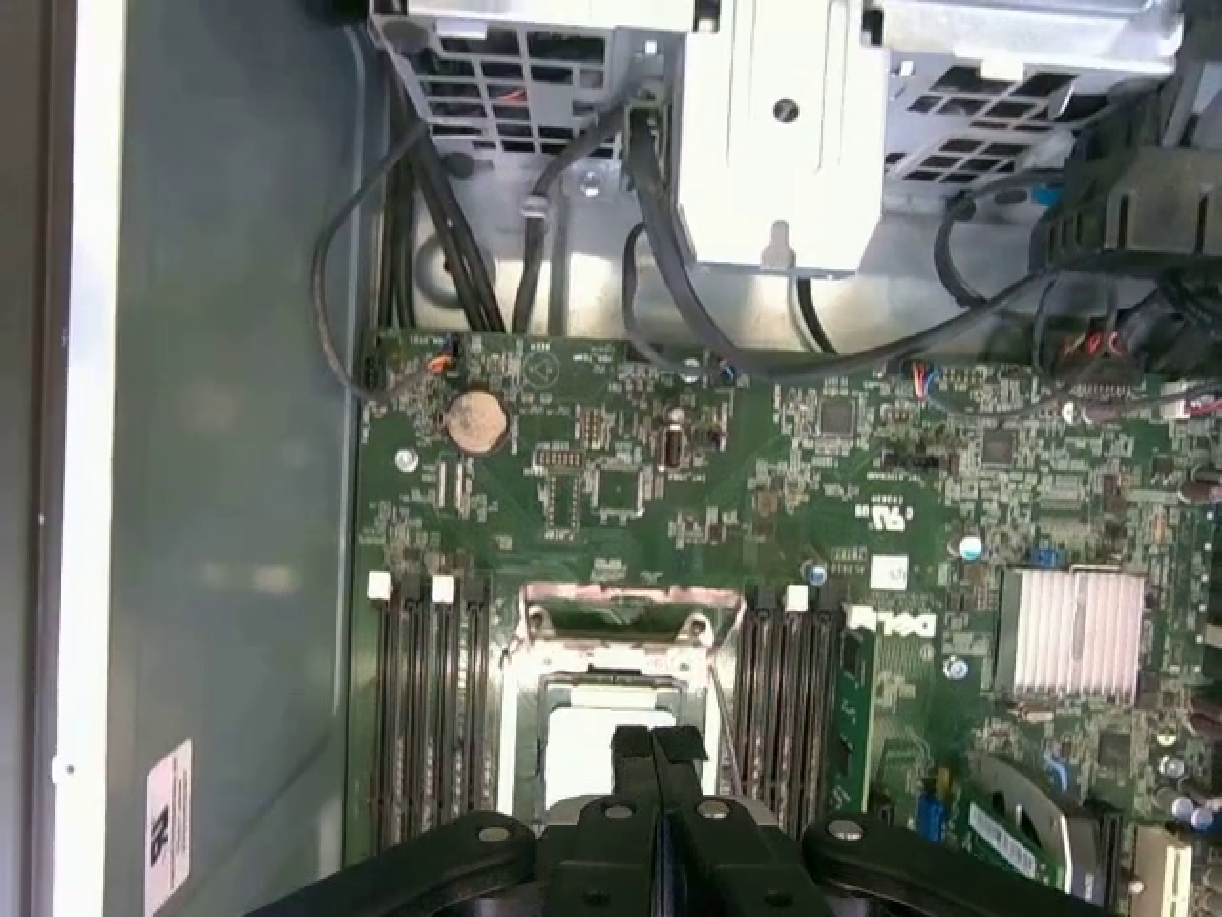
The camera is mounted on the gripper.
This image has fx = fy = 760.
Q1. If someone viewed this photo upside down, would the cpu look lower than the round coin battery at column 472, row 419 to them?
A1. No.

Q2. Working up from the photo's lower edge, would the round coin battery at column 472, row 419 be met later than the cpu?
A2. Yes.

